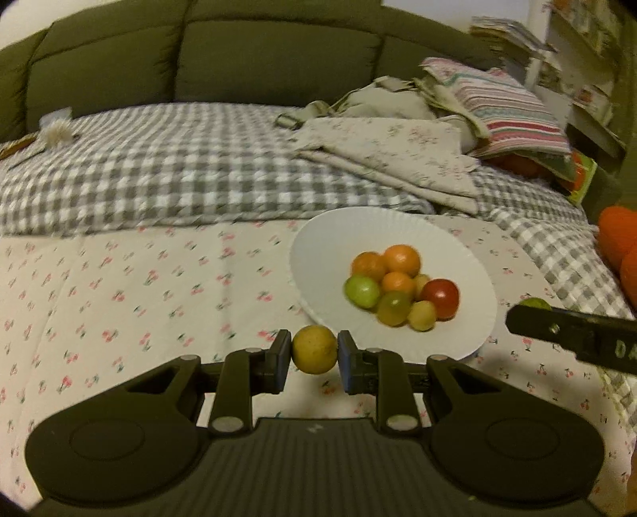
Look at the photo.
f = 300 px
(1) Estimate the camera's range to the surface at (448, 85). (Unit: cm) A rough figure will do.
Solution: about 57 cm
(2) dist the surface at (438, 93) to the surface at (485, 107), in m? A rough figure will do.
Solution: about 0.14 m
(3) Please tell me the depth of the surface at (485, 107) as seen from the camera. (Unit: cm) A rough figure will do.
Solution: about 50 cm
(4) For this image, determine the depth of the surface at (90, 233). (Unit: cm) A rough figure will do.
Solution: about 31 cm
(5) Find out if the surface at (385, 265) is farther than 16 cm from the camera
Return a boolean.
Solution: true
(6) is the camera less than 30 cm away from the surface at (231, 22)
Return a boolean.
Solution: false
